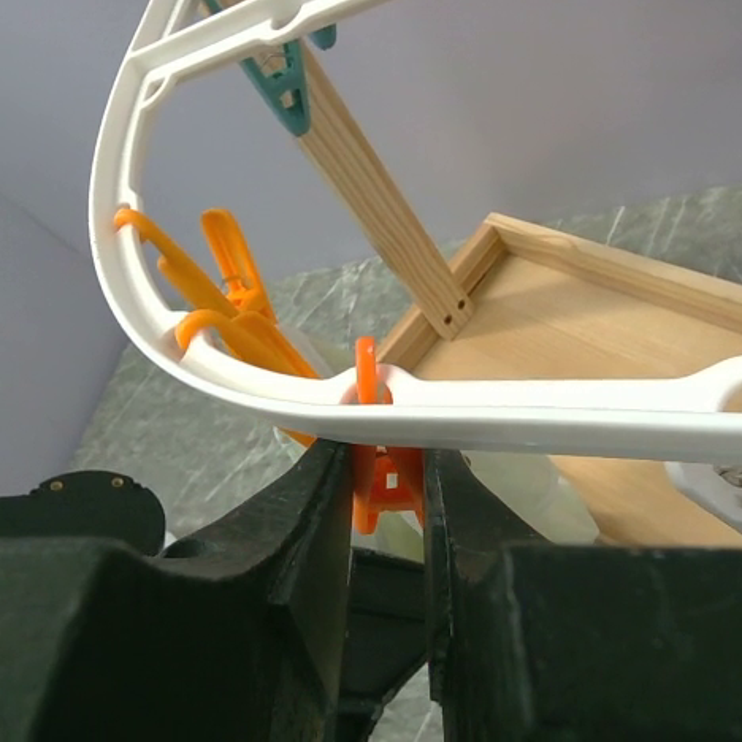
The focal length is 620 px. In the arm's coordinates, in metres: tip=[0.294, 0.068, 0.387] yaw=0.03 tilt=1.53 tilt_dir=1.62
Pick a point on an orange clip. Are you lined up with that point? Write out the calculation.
Orange clip: at (379, 465)
Going straight down, the gripper lands at: (672, 687)
Offset right in the image: about 0.002 m
Offset up in the image: about -0.011 m (measured in the arm's xy plane; from this camera angle, the point appears above the landing spot)
Image right, in the arm's axes = (cos(yaw), sin(yaw)) = (cos(0.03), sin(0.03)) = (1.000, 0.030)
Image up, in the arm's axes = (-sin(yaw), cos(yaw)) = (-0.030, 1.000)
Move = offset right * image right + offset up * image up = 0.002 * (1.000, 0.030) + (-0.011) * (-0.030, 1.000) = (0.002, -0.011) m
New position = tip + move = (0.294, 0.068) + (0.002, -0.011) = (0.296, 0.057) m
Length of the move = sqrt(0.002^2 + (-0.011)^2) = 0.011 m
Lined up (within 0.02 m)? 0.011 < 0.02, so yes
